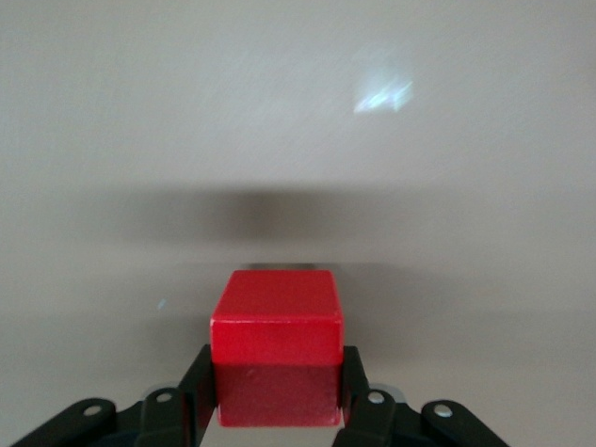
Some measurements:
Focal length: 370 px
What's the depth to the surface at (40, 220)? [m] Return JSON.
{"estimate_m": 0.191}
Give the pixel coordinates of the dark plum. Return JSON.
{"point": null}
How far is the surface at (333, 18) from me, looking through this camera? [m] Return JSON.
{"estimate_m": 0.174}
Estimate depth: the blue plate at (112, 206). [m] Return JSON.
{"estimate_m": null}
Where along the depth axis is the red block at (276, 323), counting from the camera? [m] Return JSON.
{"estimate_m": 0.134}
